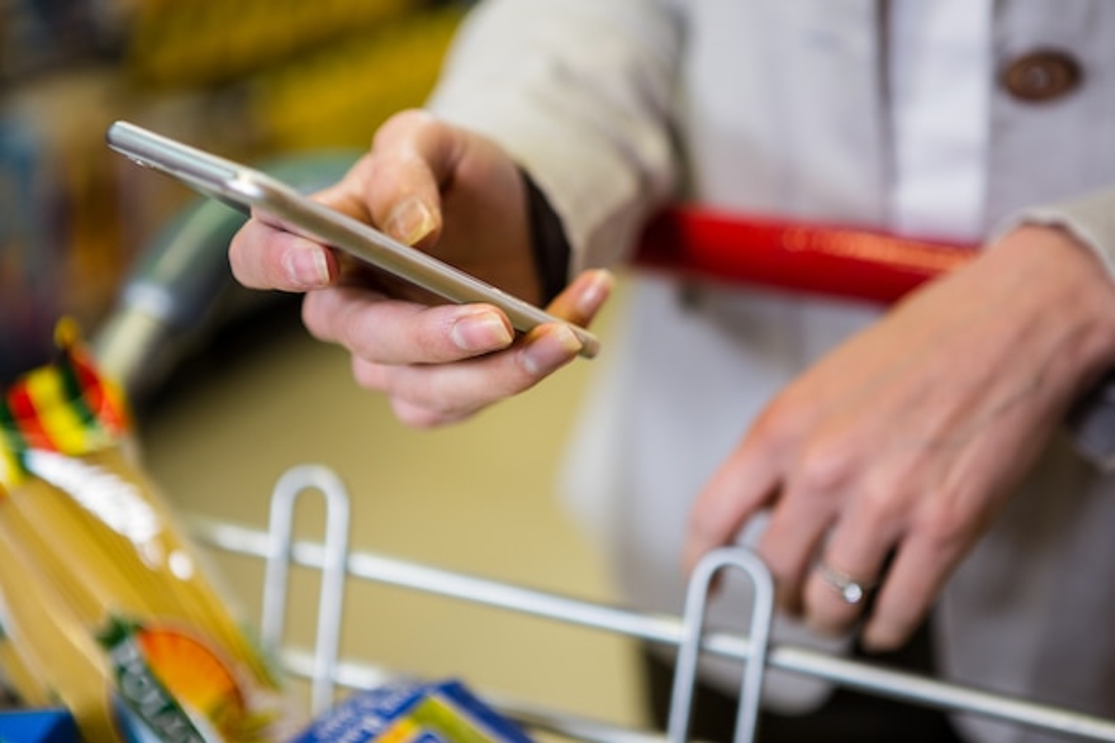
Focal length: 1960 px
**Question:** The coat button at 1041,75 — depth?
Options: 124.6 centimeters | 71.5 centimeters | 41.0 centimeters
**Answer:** 71.5 centimeters

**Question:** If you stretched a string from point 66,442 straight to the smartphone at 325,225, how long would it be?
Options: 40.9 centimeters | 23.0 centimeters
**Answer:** 23.0 centimeters

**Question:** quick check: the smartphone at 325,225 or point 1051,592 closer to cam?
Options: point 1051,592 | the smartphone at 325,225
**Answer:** the smartphone at 325,225

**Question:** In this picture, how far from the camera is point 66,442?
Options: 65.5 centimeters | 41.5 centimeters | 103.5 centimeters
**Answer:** 65.5 centimeters

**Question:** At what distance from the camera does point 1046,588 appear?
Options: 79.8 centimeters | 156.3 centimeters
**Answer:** 79.8 centimeters

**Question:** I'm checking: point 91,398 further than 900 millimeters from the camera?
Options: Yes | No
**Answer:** No

